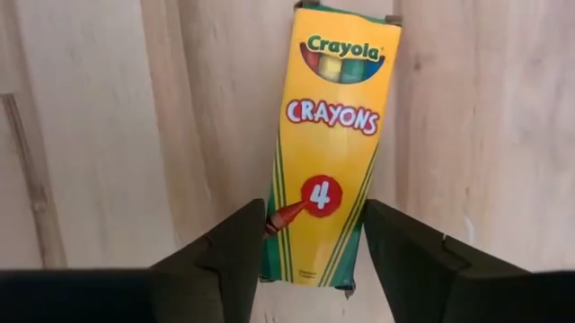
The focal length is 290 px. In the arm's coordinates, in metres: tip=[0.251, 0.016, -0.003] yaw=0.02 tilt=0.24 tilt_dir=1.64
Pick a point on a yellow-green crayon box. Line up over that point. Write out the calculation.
Yellow-green crayon box: at (344, 41)
Going straight down, the gripper lands at: (316, 214)
Error right in the image ~ 0.009 m
Error up in the image ~ 0.061 m
Image right, in the arm's axes = (cos(yaw), sin(yaw)) = (cos(0.02), sin(0.02)) = (1.000, 0.020)
Image up, in the arm's axes = (-sin(yaw), cos(yaw)) = (-0.020, 1.000)
Move = error right * image right + error up * image up = 0.009 * (1.000, 0.020) + 0.061 * (-0.020, 1.000) = (0.008, 0.061) m
Goal = tip + move = (0.251, 0.016) + (0.008, 0.061) = (0.259, 0.077) m
Distance to move = sqrt(0.008**2 + 0.061**2) = 0.062 m
Already lined up (within 0.02 m)? 0.062 >= 0.02, so no
